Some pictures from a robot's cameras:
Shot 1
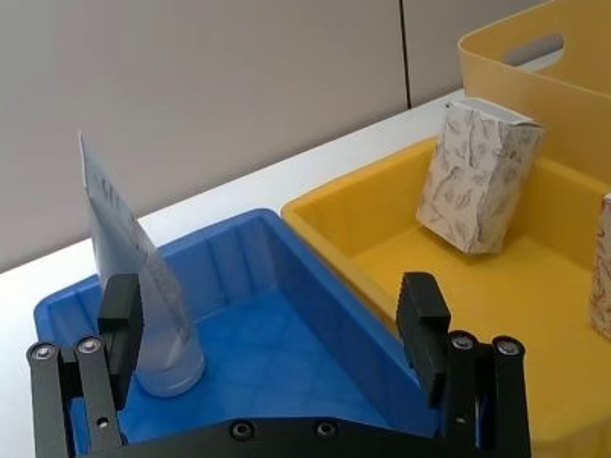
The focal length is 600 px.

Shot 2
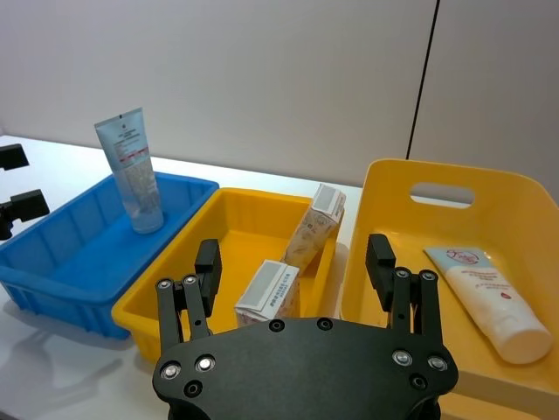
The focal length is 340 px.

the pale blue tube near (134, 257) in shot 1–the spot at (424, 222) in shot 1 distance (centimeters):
24
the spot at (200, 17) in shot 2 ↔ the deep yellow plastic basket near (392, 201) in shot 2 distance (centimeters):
39
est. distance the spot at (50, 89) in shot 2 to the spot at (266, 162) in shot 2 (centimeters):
48
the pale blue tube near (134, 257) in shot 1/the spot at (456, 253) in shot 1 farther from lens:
spot at (456, 253) in shot 1
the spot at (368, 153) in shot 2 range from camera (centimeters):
56
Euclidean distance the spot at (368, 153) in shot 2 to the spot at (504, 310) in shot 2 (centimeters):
30
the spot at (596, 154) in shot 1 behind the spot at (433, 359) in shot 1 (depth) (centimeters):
23
